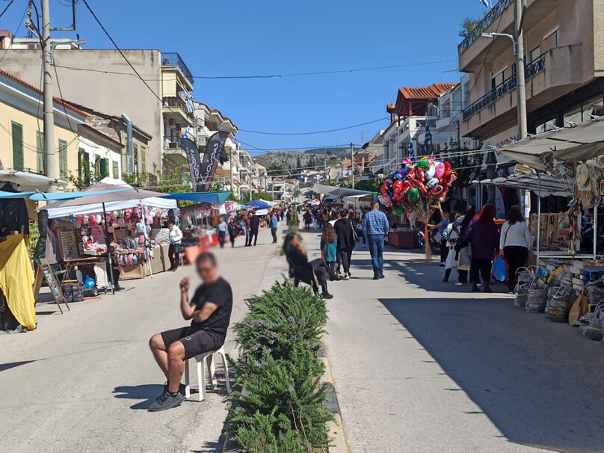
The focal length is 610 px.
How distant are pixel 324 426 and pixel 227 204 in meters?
2.46

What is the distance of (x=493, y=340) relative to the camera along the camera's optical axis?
27.1 feet

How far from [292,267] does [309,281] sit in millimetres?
380

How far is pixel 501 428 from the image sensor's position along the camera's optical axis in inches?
199

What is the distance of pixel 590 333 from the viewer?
26.6 ft

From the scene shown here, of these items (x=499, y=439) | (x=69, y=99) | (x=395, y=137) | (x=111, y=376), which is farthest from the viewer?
(x=395, y=137)

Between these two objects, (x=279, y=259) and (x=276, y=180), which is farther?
(x=276, y=180)

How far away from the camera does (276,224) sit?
12.6 feet

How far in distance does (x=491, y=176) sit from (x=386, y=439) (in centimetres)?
2234

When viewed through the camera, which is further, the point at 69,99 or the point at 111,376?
the point at 69,99

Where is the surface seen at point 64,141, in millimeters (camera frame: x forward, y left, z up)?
(21521, 8313, 2973)

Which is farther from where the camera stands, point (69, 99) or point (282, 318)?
point (69, 99)

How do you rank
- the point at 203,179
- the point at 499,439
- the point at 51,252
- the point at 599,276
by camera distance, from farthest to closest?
the point at 51,252
the point at 599,276
the point at 499,439
the point at 203,179

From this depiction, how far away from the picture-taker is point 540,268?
10.4 meters

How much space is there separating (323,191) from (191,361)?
156 inches

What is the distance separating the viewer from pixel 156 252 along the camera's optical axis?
3.39 meters

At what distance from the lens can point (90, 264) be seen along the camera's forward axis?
13.2 meters

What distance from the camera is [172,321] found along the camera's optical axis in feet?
30.9

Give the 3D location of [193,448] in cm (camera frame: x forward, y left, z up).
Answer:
(490, 87, -178)

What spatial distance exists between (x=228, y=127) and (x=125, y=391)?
401 centimetres

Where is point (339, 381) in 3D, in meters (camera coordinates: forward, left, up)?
(6.64, -0.40, -1.69)

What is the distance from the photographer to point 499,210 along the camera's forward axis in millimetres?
23783

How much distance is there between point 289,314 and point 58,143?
18.0 meters
